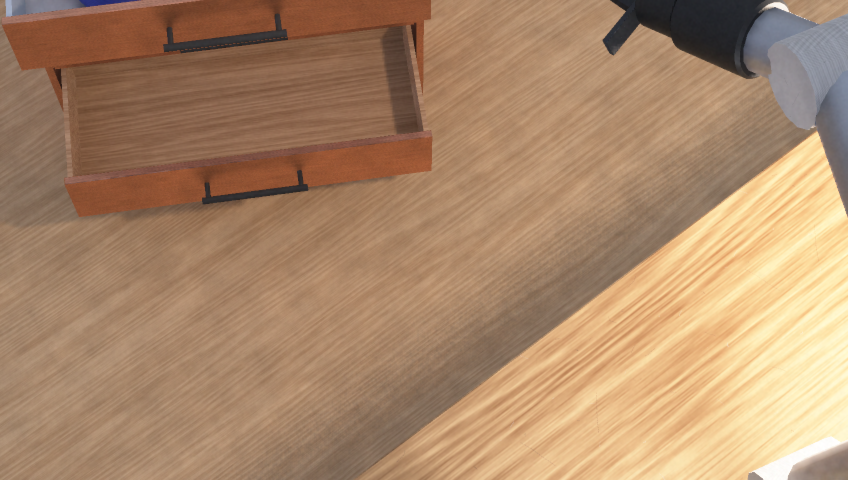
Operator: Tell me how far into the scene the spot at pixel (808, 9) sits, measured from the camera.
A. 1.73 meters B. 2.89 meters
Robot: B
Operator: Tell which is farther away: the spot at pixel (697, 34) or the spot at pixel (13, 43).
A. the spot at pixel (13, 43) B. the spot at pixel (697, 34)
Robot: A
Operator: how far away is the spot at pixel (722, 50) from the camera in this shot
A. 0.29 meters B. 0.48 meters C. 1.30 meters D. 0.79 meters
Robot: C
Operator: How far off is the spot at pixel (802, 10) from whoever took this picture?
A. 2.89 meters B. 1.73 meters
Robot: A
Operator: The spot at pixel (722, 50) and the spot at pixel (808, 9): distance?
A. 1.67 meters B. 1.13 meters
Robot: A
Operator: Using depth, how far is the spot at pixel (802, 10) from the spot at pixel (771, 30)?
A. 3.20 meters B. 1.68 meters
Robot: B
Operator: Tell me how far into the scene the spot at pixel (771, 30) sits, measured from the camera.
A. 0.28 meters B. 0.60 meters C. 1.28 meters D. 2.71 meters
Robot: C
